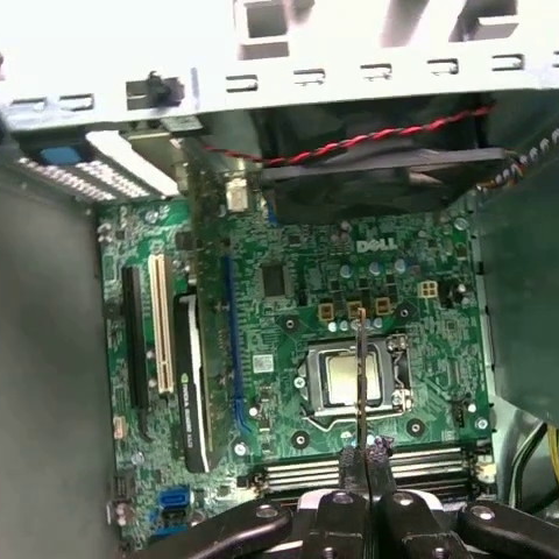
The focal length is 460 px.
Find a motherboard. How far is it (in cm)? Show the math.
Pixel: (232, 305)
Endpoints: (109, 366), (479, 326)
Span in pixels = sqrt((479 - 109)^2 + (366 - 326)^2) = 372 px
Real span ≈ 24.3 cm
Depth = focal length * real span / span in pixels = 460 * 24.3 / 372 = 30.0 cm
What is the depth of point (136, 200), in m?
0.30
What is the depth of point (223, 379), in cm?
25.6
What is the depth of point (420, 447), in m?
0.30
